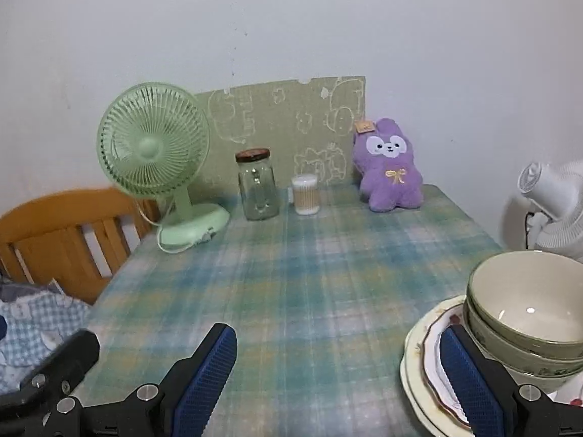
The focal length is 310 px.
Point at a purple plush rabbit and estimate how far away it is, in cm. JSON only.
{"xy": [383, 153], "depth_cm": 63.3}
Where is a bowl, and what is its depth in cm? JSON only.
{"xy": [548, 304], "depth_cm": 22.6}
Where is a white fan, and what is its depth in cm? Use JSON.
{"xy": [574, 197], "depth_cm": 62.6}
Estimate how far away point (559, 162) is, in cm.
79.6
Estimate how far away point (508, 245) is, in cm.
92.6
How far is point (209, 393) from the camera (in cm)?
8.4
